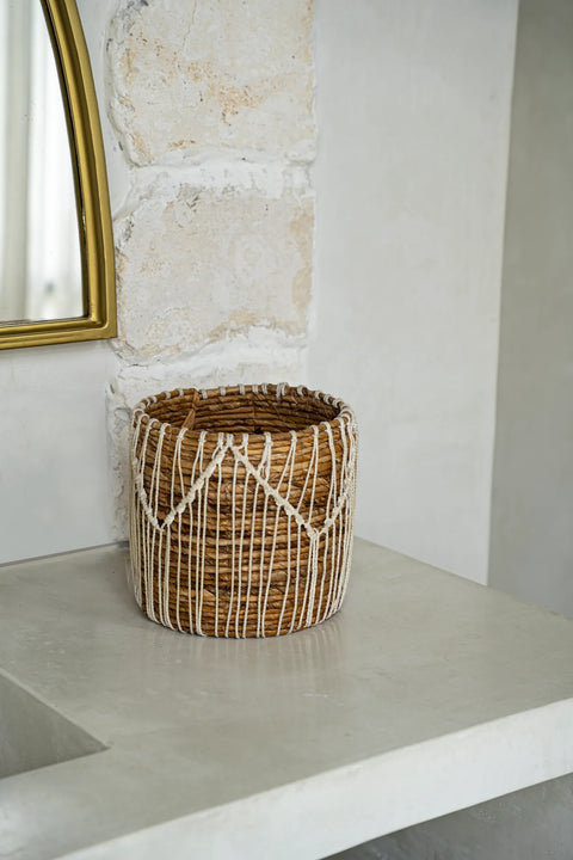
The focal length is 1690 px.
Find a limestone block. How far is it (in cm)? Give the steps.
Pixel: (211, 268)
Opposite edges: (118, 301), (312, 234)
Size in pixels = √((312 - 118)² + (301 - 234)²) = 205 px
True size ≈ 25.4 cm
Distance = focal length · true size / size in pixels = 1690 · 25.4 / 205 = 209.4 cm
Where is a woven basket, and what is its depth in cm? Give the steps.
Pixel: (242, 509)
Opposite edges: (223, 636), (259, 387)
Size in pixels = √((259 - 223)² + (636 - 387)²) = 252 px
True size ≈ 27.0 cm
Distance = focal length · true size / size in pixels = 1690 · 27.0 / 252 = 181.1 cm
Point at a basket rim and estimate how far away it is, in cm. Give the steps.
Pixel: (246, 389)
Opposite edges: (131, 411), (351, 411)
Size in pixels = 351 - 131 = 220 px
True size ≈ 25.1 cm
Distance = focal length · true size / size in pixels = 1690 · 25.1 / 220 = 192.8 cm
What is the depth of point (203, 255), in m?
2.088
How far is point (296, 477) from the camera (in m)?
1.801
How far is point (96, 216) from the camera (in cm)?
195.7
